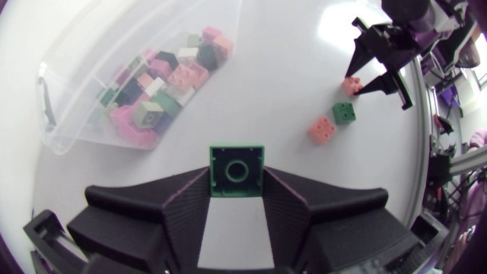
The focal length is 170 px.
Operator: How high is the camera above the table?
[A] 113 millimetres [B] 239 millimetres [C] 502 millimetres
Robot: [B]
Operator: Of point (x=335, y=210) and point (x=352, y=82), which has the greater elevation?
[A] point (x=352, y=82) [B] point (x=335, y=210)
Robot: [B]
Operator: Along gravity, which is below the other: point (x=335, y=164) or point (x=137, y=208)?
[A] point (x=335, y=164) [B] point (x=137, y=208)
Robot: [A]
